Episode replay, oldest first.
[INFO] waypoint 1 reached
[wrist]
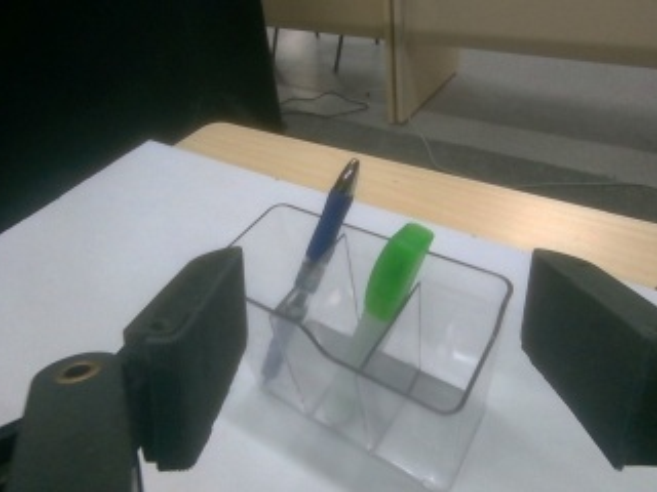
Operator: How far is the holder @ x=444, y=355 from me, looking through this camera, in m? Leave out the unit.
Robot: 0.231
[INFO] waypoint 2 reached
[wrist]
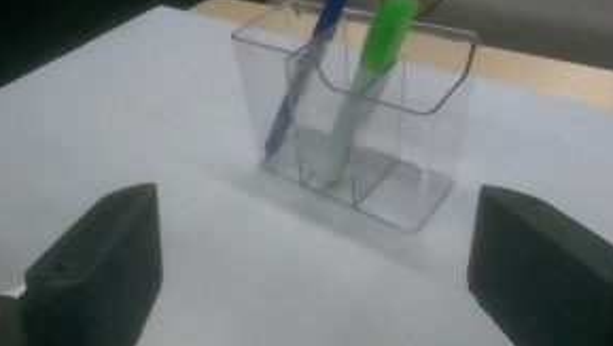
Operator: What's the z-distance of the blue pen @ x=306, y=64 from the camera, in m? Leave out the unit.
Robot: 0.246
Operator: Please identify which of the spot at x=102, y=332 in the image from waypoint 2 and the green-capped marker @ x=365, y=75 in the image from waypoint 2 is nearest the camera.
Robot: spot at x=102, y=332 in the image from waypoint 2
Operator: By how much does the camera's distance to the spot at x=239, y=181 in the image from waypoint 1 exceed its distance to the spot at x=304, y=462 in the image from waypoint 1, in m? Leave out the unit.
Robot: 0.209
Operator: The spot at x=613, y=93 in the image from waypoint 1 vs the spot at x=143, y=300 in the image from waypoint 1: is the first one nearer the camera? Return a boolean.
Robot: False
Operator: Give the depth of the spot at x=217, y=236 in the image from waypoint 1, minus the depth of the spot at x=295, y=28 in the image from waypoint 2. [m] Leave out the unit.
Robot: 0.079
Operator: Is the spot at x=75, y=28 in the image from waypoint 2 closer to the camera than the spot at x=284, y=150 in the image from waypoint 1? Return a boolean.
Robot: False
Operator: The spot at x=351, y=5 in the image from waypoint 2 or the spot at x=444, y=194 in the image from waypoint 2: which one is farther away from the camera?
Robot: spot at x=351, y=5 in the image from waypoint 2
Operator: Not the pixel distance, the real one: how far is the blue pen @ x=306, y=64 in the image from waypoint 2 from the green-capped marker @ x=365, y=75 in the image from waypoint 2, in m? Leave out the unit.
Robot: 0.038
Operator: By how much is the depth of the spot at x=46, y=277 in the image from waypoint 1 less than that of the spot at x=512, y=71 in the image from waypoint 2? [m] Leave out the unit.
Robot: 0.073
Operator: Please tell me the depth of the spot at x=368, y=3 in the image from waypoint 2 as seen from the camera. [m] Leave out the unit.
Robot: 2.193
